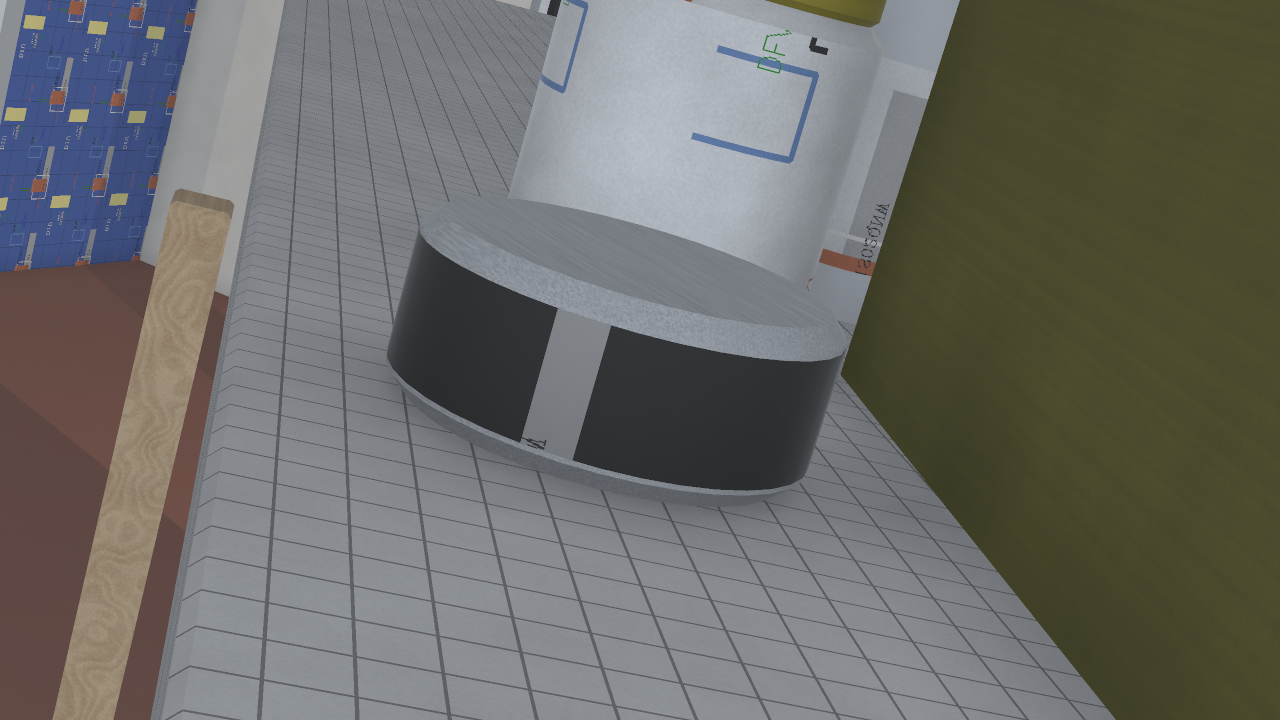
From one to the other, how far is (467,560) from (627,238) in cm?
11.4

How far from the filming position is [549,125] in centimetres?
47.4

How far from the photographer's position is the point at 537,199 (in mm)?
476

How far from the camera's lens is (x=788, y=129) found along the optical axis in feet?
1.507

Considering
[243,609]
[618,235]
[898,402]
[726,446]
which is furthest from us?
[898,402]

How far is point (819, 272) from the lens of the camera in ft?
1.807

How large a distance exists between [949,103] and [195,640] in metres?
0.271

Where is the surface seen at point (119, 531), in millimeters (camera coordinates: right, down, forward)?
(-440, 145, 1590)

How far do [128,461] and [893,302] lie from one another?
1.227m

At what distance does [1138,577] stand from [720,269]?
11.2 cm

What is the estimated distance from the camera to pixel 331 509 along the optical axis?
286 millimetres

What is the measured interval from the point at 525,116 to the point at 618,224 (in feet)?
1.387

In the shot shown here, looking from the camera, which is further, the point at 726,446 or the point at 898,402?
the point at 898,402

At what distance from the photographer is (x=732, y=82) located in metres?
0.451

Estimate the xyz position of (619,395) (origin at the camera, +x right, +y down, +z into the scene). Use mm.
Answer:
(-4, 6, 324)

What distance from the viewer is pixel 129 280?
3.677 m

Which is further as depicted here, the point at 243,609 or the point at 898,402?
the point at 898,402

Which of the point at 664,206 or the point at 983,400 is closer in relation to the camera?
the point at 983,400

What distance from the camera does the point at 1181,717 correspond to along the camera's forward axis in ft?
0.901

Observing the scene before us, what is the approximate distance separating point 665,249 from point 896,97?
181 millimetres

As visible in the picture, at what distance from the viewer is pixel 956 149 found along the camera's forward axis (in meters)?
0.435

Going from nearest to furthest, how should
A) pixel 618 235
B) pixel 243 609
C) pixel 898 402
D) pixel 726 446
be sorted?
1. pixel 243 609
2. pixel 726 446
3. pixel 618 235
4. pixel 898 402

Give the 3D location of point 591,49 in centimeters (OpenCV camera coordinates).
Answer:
(-1.2, -7.6, 46.3)
